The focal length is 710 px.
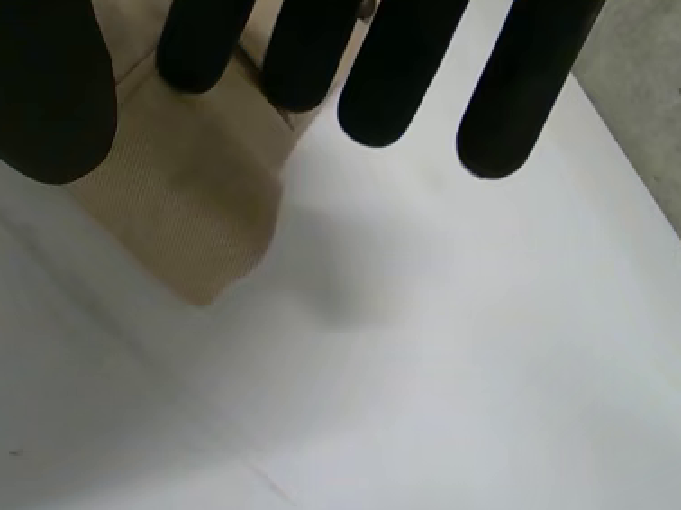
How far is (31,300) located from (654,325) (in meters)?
0.32

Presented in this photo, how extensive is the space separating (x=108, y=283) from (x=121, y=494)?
0.04 meters

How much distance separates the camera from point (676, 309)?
1.344 ft

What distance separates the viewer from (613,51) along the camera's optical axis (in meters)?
0.56

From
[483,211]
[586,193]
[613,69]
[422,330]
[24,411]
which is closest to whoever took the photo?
[24,411]

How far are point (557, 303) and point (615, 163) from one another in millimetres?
263

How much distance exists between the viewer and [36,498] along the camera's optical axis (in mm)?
103

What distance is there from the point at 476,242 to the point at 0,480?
0.594ft

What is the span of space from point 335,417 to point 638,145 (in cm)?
47.3

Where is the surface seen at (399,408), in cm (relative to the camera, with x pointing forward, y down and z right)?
(17.2, 3.5, 1.3)

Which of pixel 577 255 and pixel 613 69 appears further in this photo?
pixel 613 69

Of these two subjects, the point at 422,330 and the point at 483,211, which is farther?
the point at 483,211

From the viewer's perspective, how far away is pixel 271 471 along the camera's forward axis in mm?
135

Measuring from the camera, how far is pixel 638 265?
1.310ft

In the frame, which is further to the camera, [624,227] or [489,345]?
[624,227]

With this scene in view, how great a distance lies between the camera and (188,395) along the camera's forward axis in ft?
0.42

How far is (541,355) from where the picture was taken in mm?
243

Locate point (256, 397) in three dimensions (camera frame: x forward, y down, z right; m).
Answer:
(0.141, 0.028, -0.017)

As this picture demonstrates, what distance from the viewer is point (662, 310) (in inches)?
15.10

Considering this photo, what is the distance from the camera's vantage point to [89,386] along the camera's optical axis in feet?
0.38

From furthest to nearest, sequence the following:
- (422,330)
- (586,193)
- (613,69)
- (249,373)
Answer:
(613,69), (586,193), (422,330), (249,373)

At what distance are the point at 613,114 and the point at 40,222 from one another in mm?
525

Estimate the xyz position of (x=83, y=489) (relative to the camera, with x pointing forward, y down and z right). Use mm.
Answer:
(108, 36, -39)
